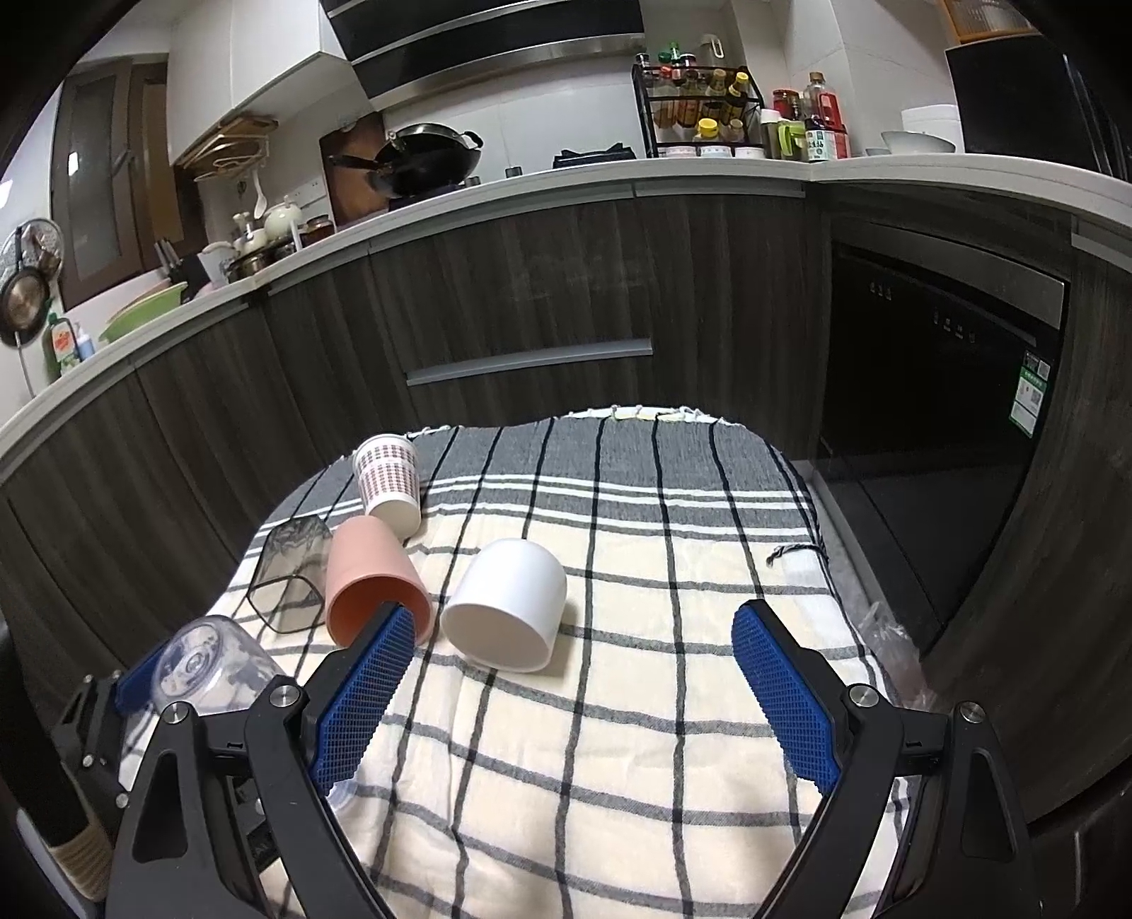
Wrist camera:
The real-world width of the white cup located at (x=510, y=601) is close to 6.3cm.
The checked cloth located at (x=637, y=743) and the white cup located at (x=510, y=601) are 10.6cm apart.
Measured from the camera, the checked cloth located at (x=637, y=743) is 20.5cm away.
